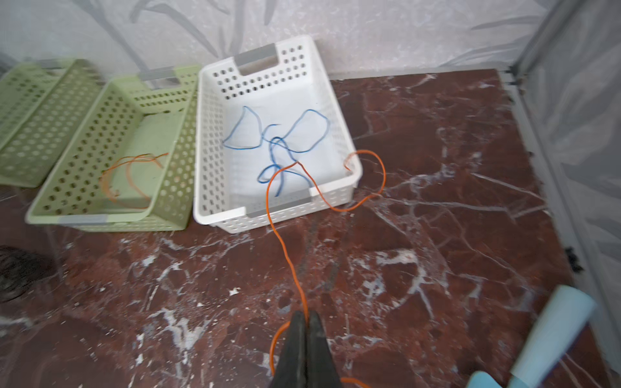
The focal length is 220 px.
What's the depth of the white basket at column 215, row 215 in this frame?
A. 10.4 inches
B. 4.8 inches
A.

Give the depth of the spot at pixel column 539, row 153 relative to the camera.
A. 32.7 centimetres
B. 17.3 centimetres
A.

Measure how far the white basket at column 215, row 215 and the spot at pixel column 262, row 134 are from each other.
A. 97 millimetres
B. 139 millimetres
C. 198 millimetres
C.

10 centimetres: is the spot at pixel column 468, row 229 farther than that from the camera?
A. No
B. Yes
B.

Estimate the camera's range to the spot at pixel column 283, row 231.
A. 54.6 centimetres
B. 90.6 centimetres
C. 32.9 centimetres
C.

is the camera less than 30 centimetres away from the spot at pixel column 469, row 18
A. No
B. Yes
A.

